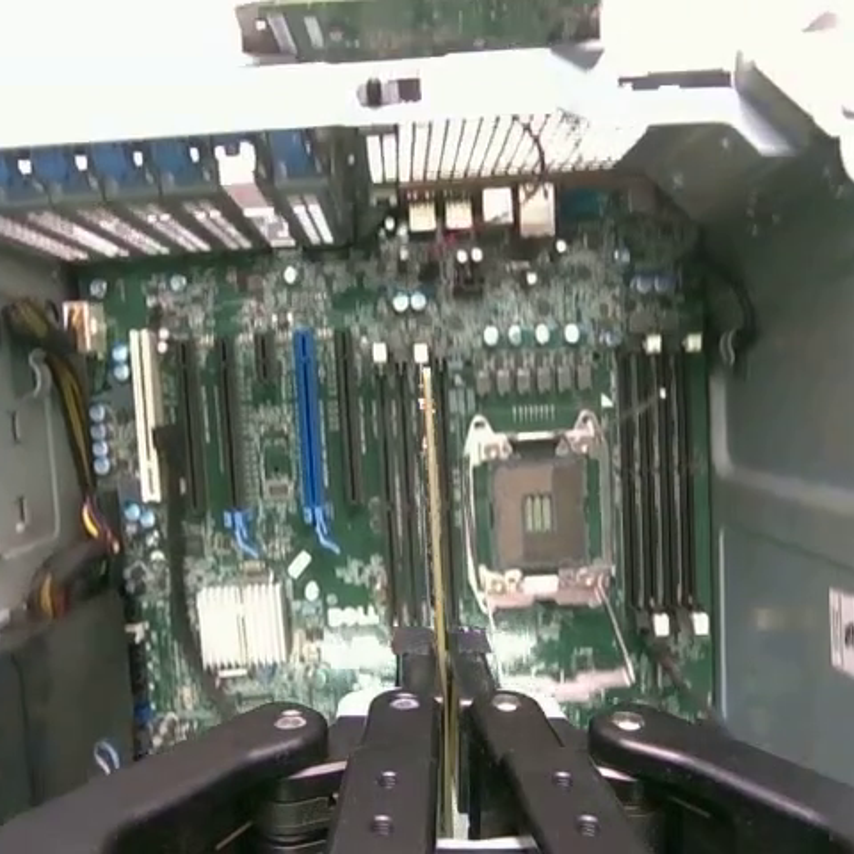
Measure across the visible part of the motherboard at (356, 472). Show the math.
Real span ≈ 31.3 cm
Opposite edges: (112, 489), (706, 448)
Apparent span = √((706 − 112)² + (489 − 448)²) = 595 px
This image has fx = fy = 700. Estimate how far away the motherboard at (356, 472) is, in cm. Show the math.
Distance = focal length × real span ÷ apparent span = 700 × 31.3 ÷ 595 = 36.8 cm
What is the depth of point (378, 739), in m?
0.096
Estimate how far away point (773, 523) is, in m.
0.312
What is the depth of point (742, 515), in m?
0.340
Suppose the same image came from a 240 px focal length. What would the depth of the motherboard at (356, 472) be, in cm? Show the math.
Distance = focal length × real span ÷ apparent span = 240 × 31.3 ÷ 595 = 12.6 cm
